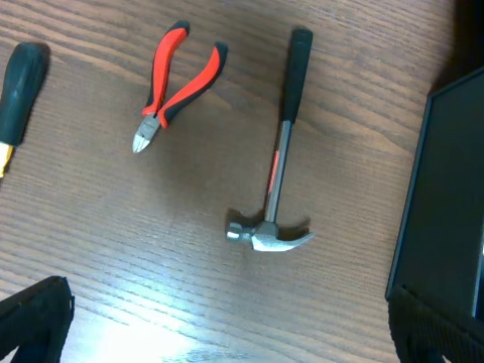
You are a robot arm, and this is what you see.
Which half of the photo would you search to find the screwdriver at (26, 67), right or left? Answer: left
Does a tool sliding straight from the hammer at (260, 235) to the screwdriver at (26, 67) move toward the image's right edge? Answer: no
